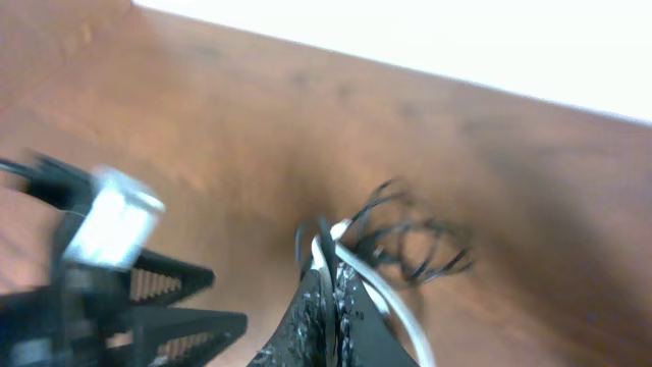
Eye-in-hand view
which one is more distant the surface at x=265, y=280 or the surface at x=329, y=90
Return JSON.
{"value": "surface at x=329, y=90"}

What's the distance from my viewpoint to the surface at x=335, y=307 in millimeters? Return JSON.
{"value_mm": 78}

Tell me by how much the surface at x=395, y=196 is farther from the camera than the surface at x=456, y=272. In millimeters, please. Return JSON.
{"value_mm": 66}

Estimate the distance that separates the surface at x=549, y=300 and the surface at x=292, y=145. In millimeters, please. Return JSON.
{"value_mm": 406}

